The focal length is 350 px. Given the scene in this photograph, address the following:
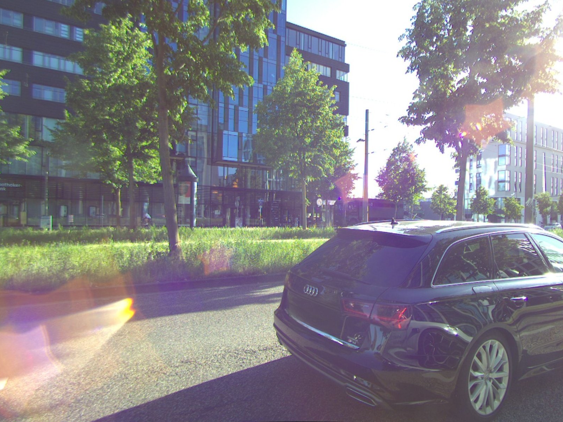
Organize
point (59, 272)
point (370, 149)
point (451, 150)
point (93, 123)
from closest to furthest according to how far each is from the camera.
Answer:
1. point (59, 272)
2. point (451, 150)
3. point (93, 123)
4. point (370, 149)

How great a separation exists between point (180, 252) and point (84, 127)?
11.4m

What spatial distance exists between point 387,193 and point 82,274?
40.3 m

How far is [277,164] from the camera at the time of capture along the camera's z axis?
20439 millimetres

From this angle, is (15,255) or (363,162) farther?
(363,162)

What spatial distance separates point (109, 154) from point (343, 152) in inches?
866

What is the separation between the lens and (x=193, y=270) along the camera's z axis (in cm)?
707

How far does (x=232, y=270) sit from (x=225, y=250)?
100cm

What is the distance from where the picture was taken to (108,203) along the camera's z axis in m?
40.1

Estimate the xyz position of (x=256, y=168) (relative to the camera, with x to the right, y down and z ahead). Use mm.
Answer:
(-3729, -6213, 53755)

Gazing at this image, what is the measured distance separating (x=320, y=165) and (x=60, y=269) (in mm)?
16423

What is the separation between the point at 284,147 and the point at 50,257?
46.4 ft

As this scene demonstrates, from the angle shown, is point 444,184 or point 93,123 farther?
point 444,184

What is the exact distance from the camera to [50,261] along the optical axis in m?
6.75

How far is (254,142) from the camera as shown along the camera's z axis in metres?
21.2

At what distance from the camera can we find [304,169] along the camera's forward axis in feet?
71.6

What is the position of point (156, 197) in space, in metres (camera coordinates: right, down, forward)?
(-14.86, -1.51, 42.37)

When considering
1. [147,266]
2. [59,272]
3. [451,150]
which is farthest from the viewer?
[451,150]

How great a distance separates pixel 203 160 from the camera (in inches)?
1854

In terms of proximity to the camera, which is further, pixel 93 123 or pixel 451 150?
pixel 93 123

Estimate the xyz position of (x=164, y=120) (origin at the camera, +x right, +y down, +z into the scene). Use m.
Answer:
(-2.45, -1.85, 7.51)

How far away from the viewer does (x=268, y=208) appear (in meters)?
59.5

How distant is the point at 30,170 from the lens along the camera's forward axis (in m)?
37.1
